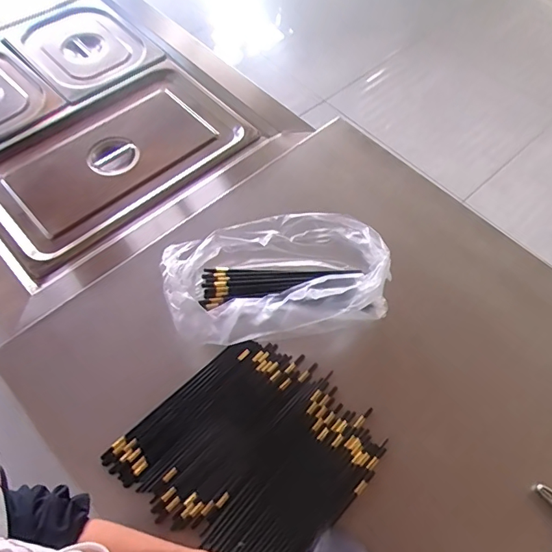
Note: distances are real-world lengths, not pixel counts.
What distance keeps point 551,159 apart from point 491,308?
50.26 inches

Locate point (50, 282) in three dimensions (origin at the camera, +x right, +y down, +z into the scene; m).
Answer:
(-0.386, 0.012, 0.810)

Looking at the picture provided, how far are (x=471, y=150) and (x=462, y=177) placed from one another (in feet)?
0.416

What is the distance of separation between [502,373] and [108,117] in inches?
37.94

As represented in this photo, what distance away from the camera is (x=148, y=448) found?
648 millimetres

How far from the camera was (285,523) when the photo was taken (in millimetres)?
612

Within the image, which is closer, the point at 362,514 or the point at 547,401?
the point at 362,514

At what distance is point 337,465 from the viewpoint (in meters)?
0.648

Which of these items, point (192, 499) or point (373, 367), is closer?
point (192, 499)

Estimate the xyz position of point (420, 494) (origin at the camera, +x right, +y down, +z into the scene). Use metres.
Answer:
(0.203, 0.306, 0.664)

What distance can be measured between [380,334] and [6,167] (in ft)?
2.815

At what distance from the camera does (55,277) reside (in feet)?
2.675

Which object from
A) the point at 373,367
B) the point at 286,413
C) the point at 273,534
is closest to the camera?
the point at 273,534

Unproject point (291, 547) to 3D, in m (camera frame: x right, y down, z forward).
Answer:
(0.019, 0.343, 0.599)

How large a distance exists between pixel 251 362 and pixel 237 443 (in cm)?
11.8

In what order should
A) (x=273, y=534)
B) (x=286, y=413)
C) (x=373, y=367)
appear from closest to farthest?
(x=273, y=534), (x=286, y=413), (x=373, y=367)

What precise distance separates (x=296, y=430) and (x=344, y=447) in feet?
0.231

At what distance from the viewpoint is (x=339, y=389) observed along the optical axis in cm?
70.9

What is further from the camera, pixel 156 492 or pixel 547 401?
pixel 547 401

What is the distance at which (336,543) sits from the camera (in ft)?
1.546

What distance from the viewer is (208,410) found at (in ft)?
2.241

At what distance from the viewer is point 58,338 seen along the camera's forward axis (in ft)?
2.501

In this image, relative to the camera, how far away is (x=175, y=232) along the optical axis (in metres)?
0.851
